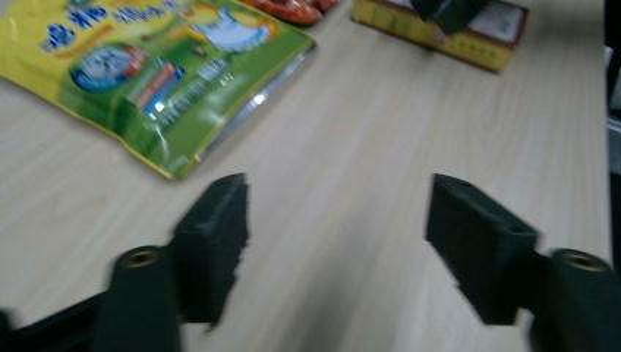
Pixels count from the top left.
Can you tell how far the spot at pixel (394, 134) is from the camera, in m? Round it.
Seen from the camera, the spot at pixel (394, 134) lies at a depth of 0.19 m.
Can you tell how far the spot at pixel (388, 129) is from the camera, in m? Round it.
Seen from the camera, the spot at pixel (388, 129) lies at a depth of 0.19 m.
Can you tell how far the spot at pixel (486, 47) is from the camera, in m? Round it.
Seen from the camera, the spot at pixel (486, 47) lies at a depth of 0.22 m.
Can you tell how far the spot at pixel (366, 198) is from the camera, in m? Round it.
Seen from the camera, the spot at pixel (366, 198) lies at a depth of 0.17 m.
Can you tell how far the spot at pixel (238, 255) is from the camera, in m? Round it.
Seen from the camera, the spot at pixel (238, 255) lies at a depth of 0.09 m.
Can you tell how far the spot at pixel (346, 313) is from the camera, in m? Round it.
Seen from the camera, the spot at pixel (346, 313) lies at a depth of 0.14 m.
